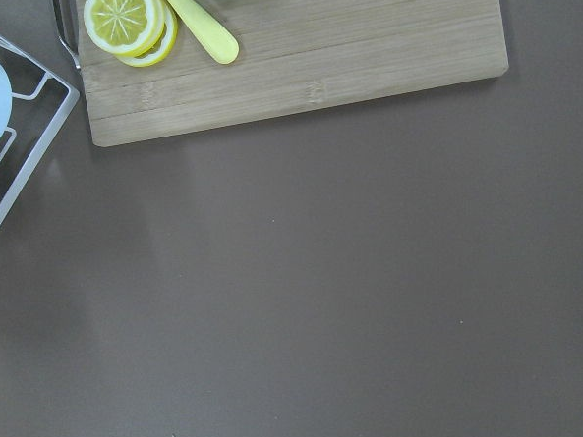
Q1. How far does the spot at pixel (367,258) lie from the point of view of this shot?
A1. about 366 millimetres

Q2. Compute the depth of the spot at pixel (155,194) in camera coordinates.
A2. about 382 millimetres

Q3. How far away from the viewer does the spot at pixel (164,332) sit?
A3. about 386 millimetres

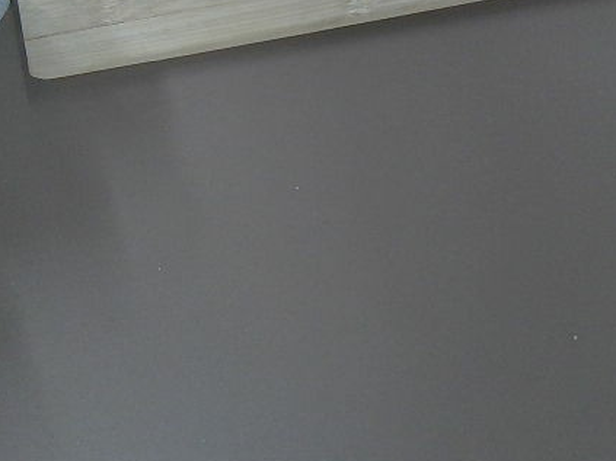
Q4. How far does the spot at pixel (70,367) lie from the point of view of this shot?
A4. about 400 millimetres

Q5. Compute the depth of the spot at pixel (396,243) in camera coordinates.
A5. about 369 millimetres

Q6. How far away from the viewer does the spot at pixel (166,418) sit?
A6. about 396 millimetres

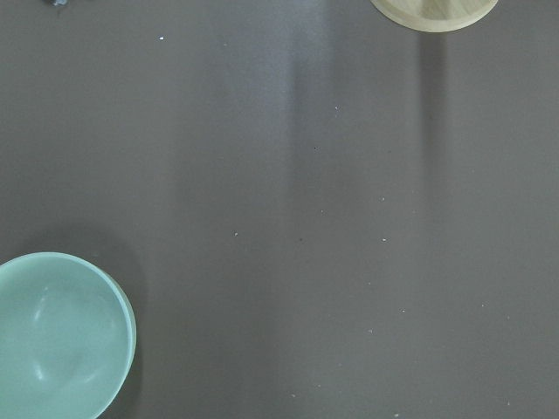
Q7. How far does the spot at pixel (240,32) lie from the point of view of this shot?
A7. about 392 millimetres

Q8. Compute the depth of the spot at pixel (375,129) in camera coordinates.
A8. about 379 millimetres

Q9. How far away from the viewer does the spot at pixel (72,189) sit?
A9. about 370 millimetres

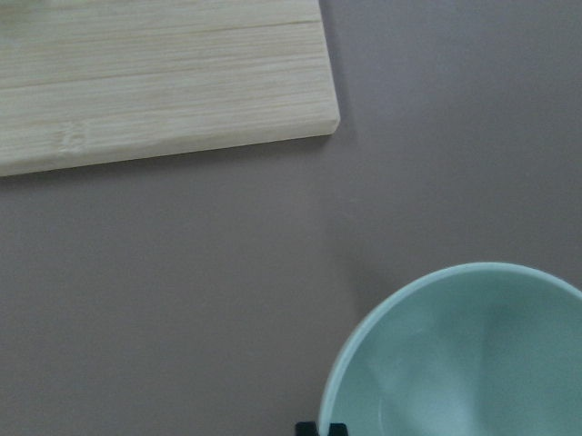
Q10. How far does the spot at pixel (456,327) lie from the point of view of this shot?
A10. about 202 millimetres

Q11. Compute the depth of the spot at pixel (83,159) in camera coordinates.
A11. about 218 millimetres

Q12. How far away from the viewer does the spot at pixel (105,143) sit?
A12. about 217 millimetres

